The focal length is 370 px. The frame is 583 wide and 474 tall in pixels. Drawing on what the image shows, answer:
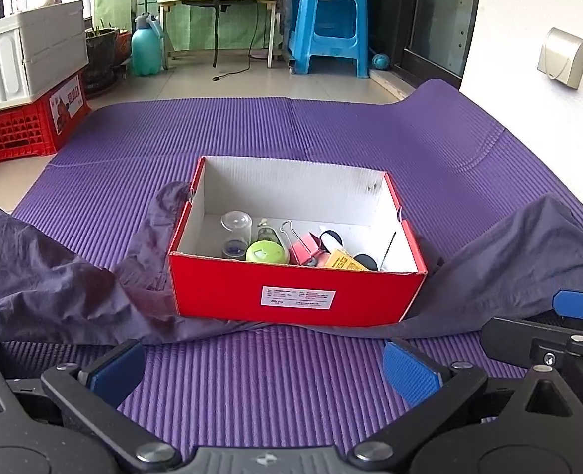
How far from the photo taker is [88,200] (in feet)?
2.031

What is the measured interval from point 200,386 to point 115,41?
1.331 metres

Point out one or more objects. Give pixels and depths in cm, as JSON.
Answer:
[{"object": "purple mat", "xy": [268, 389], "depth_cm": 37.7}, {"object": "red box", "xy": [298, 293], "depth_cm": 40.0}, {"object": "grey cloth", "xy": [35, 289], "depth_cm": 33.6}]

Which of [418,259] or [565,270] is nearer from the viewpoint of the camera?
[418,259]

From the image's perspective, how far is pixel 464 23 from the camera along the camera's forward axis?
4.342 feet

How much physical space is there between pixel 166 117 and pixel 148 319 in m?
0.733

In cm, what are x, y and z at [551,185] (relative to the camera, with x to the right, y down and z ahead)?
(52.6, -10.9, 61.1)

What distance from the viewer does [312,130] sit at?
0.943m

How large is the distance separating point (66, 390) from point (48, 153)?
94.3 cm

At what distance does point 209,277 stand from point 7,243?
249 millimetres

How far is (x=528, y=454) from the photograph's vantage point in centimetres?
5.1

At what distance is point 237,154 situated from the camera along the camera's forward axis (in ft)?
2.603

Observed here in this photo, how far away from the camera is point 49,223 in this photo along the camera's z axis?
558 mm

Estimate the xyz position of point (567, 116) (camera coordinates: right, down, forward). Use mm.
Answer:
(559, -247, 567)

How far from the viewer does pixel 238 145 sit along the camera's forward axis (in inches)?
32.89

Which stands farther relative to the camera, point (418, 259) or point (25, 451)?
point (418, 259)

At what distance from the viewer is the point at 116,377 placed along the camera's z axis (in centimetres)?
10.3

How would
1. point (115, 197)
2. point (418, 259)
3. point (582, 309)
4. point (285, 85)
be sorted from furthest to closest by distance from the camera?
point (285, 85)
point (115, 197)
point (418, 259)
point (582, 309)
